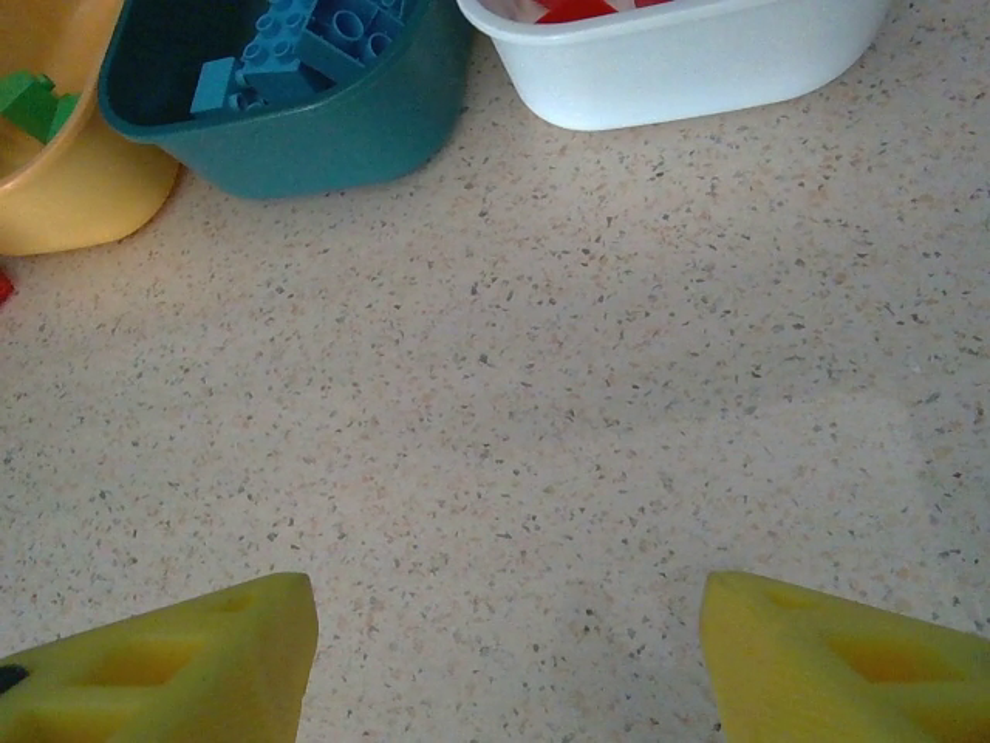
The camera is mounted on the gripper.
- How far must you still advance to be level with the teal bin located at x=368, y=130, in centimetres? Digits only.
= 19.3
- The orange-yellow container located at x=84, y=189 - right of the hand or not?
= No.
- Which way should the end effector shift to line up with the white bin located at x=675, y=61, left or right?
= right
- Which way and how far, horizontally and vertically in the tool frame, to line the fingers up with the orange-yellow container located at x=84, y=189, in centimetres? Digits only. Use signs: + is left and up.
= +19.8, +2.6
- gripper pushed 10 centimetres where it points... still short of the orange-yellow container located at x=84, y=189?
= Yes.
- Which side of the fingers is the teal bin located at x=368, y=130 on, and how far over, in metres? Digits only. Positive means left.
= +0.054
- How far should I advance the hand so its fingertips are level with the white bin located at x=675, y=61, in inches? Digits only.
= 6.5
